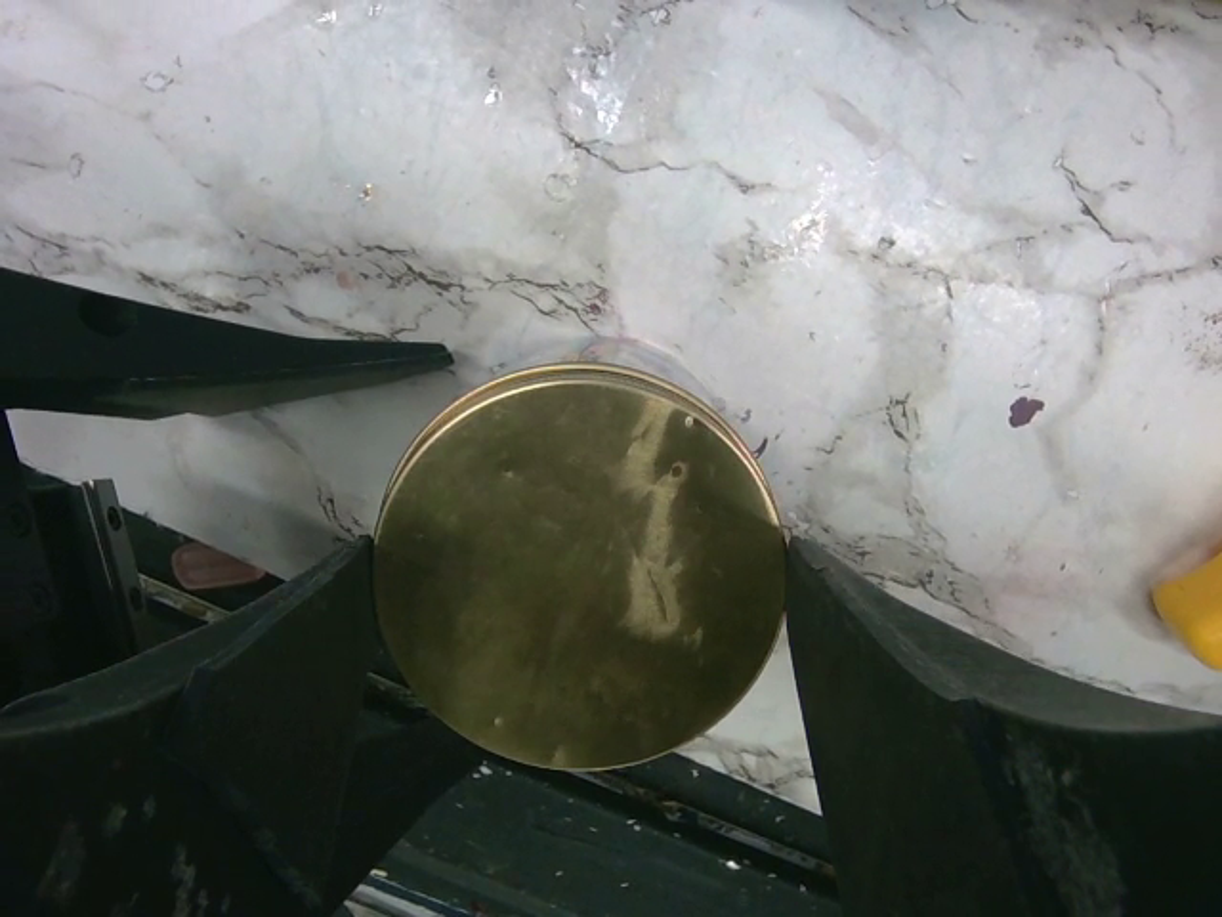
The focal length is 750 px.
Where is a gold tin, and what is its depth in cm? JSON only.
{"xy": [579, 554], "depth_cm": 14.3}
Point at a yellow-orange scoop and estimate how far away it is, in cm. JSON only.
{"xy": [1190, 600], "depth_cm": 20.2}
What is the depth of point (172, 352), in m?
0.139
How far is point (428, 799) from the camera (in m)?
0.167
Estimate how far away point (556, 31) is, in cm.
18.1
